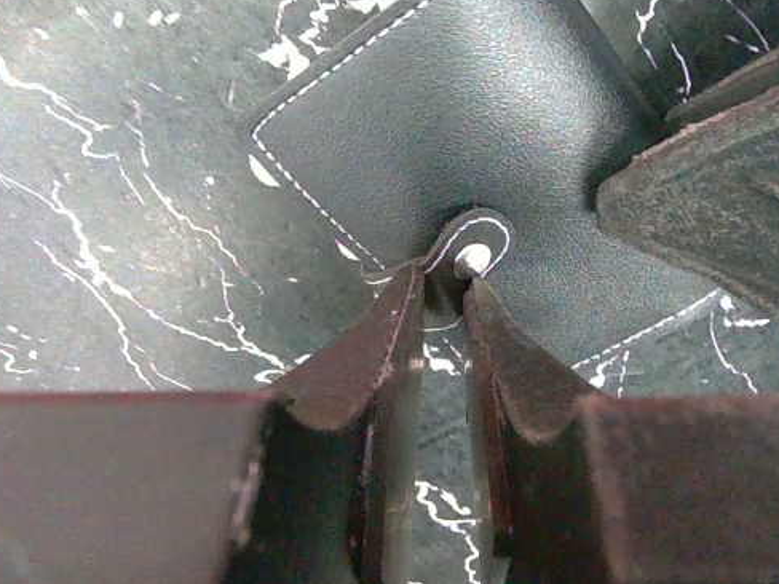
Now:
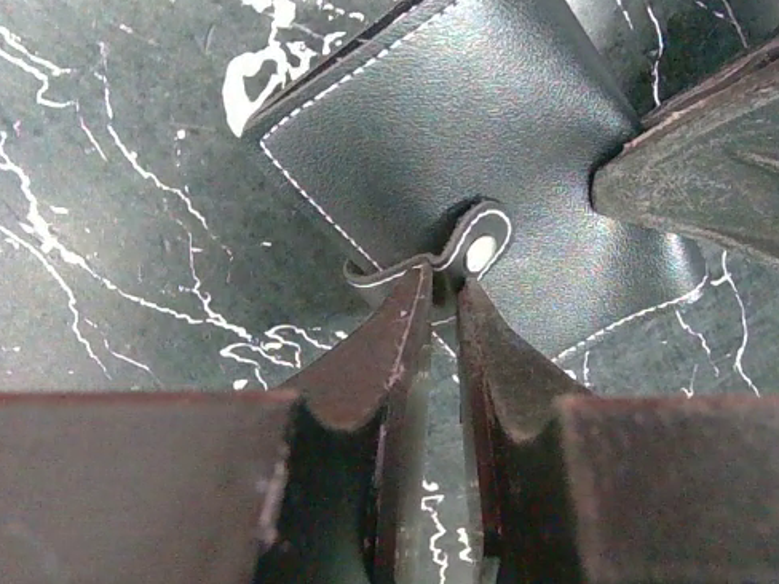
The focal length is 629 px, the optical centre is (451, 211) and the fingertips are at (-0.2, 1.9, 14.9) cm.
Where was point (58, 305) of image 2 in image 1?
[110, 332]
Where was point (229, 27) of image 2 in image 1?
[248, 82]
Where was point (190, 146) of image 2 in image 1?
[219, 190]
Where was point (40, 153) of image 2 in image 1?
[88, 199]
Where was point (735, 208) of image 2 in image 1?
[751, 249]
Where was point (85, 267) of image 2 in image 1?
[131, 299]
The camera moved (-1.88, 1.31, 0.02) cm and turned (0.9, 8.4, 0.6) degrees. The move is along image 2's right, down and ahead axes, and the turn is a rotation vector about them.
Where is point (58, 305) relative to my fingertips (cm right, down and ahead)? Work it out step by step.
Match in image 1: (110, 332)
Lens distortion: small
With the camera's turn undone = (110, 332) rotated by (-0.9, -8.4, -0.6) degrees = (-21, 359)
Shift in x = -21 - 58 = -79 px
Pixels from centre = -21 - 451 = -472 px
Depth = (focal length * move right - pixels from centre * move ahead) / shift = (629 * (-1.88) - (-472) * 0.02) / (-79) = (-1182.52 - (-9.44)) / (-79) = -1173.08 / (-79) = 14.8 cm
Right of the camera ≈ -9.4 cm
Down from the camera ≈ 2.2 cm
Offset = (right, down, depth) - fingertips = (-9.4, 2.2, 14.8) - (-0.2, 1.9, 14.9) = (-9.2, 0.3, -0.1) cm
Is that point where the fingertips would close? no
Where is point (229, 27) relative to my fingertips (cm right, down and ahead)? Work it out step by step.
Match in image 1: (248, 82)
Lens distortion: small
With the camera's turn undone = (248, 82) rotated by (-0.9, -8.4, -0.6) degrees = (140, 87)
Shift in x = 140 - 229 = -89 px
Pixels from centre = 140 - 451 = -311 px
Depth = (focal length * move right - pixels from centre * move ahead) / shift = (629 * (-1.88) - (-311) * 0.02) / (-89) = (-1182.52 - (-6.22)) / (-89) = -1176.3 / (-89) = 13.2 cm
Right of the camera = (x - centre x) * depth / focal length = (229 - 451) * 13.2 / 629 = -4.7 cm
Down from the camera = (y - centre y) * depth / focal length = (27 - 211) * 13.2 / 629 = -3.9 cm
Offset = (right, down, depth) - fingertips = (-4.7, -3.9, 13.2) - (-0.2, 1.9, 14.9) = (-4.5, -5.8, -1.7) cm
Is that point where the fingertips would close? no
